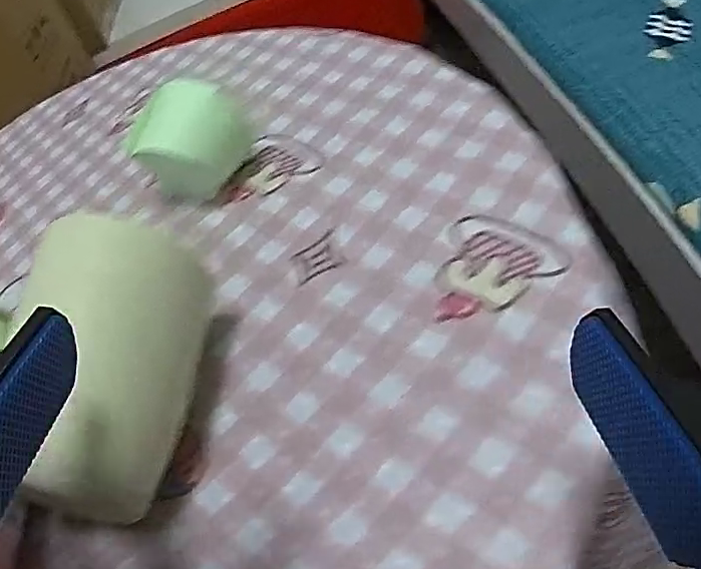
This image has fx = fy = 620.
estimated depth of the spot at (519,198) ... 26.9 centimeters
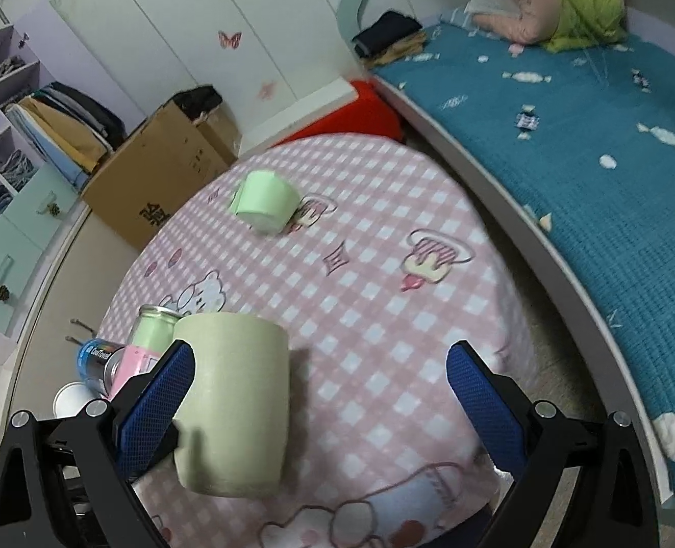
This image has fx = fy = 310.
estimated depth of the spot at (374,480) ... 15.1 centimeters
